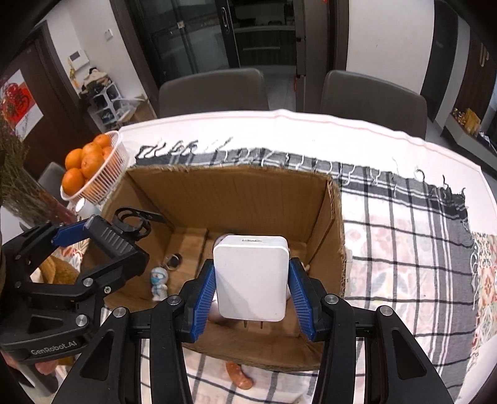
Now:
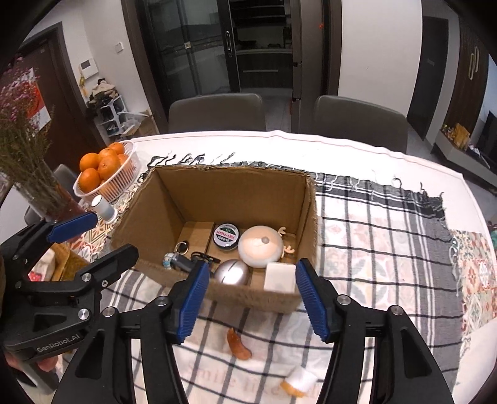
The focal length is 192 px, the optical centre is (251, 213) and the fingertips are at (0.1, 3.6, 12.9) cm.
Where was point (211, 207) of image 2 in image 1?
[203, 211]
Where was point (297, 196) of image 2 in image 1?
[313, 202]
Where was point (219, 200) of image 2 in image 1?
[210, 205]
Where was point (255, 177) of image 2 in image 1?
[255, 179]
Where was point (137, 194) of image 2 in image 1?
[109, 202]
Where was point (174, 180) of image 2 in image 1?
[152, 183]
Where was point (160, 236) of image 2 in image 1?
[144, 248]
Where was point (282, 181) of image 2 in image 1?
[292, 184]
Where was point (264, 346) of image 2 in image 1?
[267, 375]
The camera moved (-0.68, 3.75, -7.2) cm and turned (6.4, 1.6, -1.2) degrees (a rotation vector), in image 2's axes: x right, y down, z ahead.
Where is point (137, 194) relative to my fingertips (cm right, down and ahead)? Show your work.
Match in image 1: (109, 202)
Lens distortion: too large to triangulate
Estimated depth ≈ 23.5 cm
Right of the camera ≈ -16.0 cm
Down from the camera ≈ -2.8 cm
Offset = (right, down, depth) - fingertips = (-16.0, -2.8, 23.5) - (0.1, 3.6, 12.9) = (-16.1, -6.4, 10.6) cm
Would the fingertips close on that exact spot? no
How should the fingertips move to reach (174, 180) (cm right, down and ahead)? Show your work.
Match in image 1: (152, 183)
Lens distortion: too large to triangulate
Estimated depth ≈ 28.2 cm
Right of the camera ≈ -12.1 cm
Down from the camera ≈ -5.2 cm
Offset = (right, down, depth) - fingertips = (-12.1, -5.2, 28.2) - (0.1, 3.6, 12.9) = (-12.2, -8.8, 15.3) cm
Would the fingertips close on that exact spot? no
